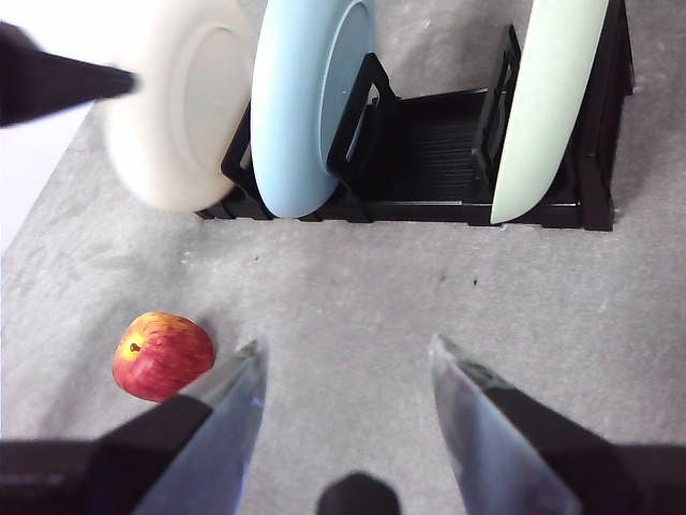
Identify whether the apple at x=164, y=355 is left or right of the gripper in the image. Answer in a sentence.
To center on the apple at x=164, y=355, the arm must translate left.
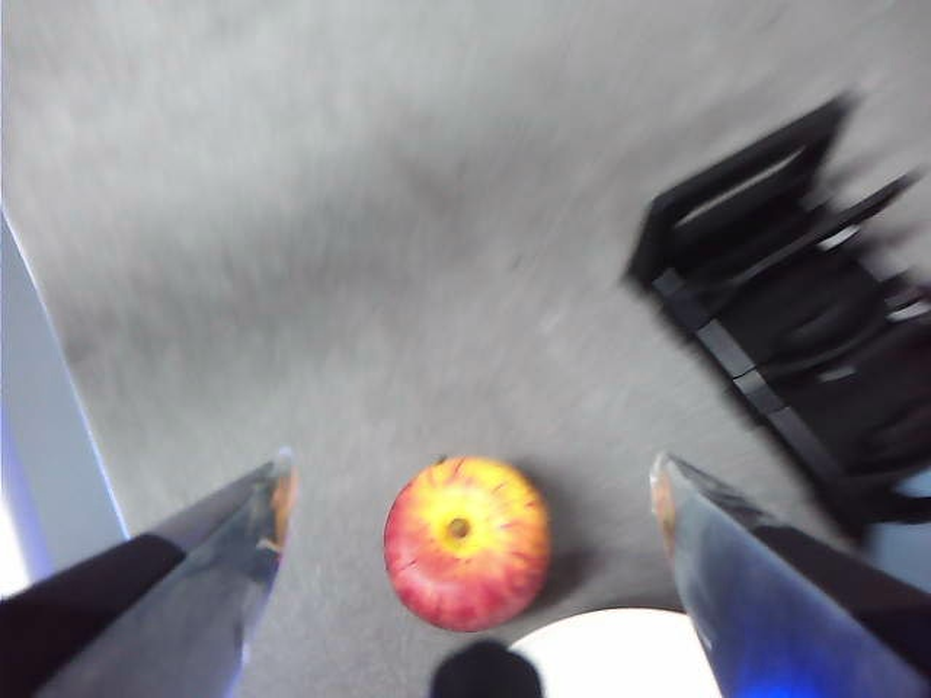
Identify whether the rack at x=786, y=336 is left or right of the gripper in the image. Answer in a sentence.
To center on the rack at x=786, y=336, the arm must translate right.
